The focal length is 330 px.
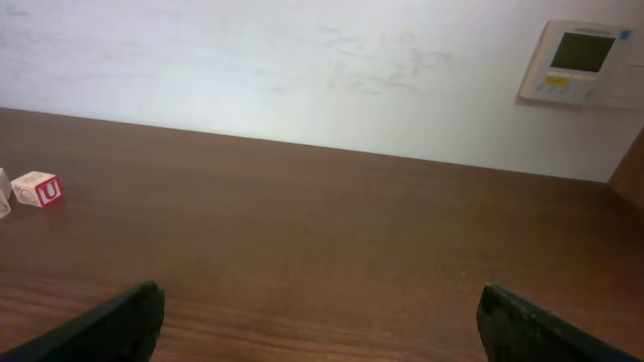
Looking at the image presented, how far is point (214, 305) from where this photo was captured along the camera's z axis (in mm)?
294

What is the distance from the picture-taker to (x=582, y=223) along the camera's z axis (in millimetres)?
498

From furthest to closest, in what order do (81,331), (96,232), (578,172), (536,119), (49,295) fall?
(578,172) > (536,119) > (96,232) > (49,295) > (81,331)

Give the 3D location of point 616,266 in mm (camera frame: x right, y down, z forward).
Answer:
(377, 111, 411)

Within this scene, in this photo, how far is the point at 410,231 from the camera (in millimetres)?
427

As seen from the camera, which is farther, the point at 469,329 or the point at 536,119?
the point at 536,119

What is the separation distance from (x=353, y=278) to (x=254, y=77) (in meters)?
0.403

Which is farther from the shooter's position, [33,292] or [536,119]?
[536,119]

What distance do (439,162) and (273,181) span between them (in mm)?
340

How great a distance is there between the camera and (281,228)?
1.317 ft

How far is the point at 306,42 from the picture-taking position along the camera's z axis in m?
0.550

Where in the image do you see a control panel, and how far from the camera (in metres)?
(579, 62), 0.529 metres

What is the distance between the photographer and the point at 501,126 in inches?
23.62

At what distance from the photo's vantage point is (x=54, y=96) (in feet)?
2.023

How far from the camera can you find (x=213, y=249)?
35.6cm

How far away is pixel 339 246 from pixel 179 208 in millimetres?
207

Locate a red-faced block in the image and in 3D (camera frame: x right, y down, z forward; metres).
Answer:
(38, 188), at (-0.322, 0.010, 0.371)

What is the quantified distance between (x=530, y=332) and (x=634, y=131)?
752 millimetres

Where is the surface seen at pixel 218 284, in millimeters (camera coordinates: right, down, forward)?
(-97, 101, 315)
